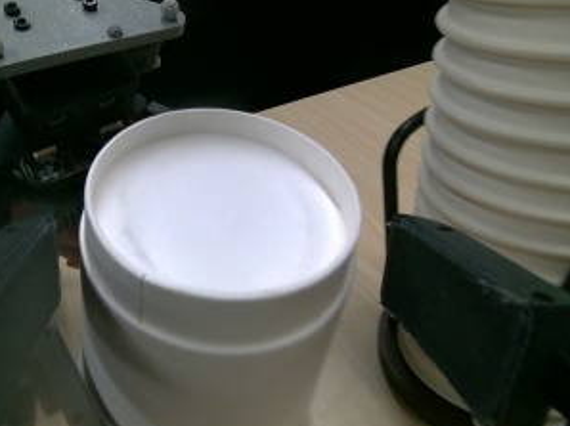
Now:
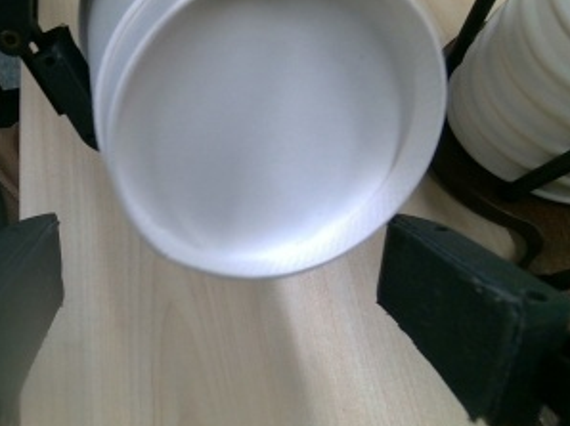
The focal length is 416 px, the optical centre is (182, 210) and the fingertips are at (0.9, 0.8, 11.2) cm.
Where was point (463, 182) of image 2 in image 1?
[435, 416]
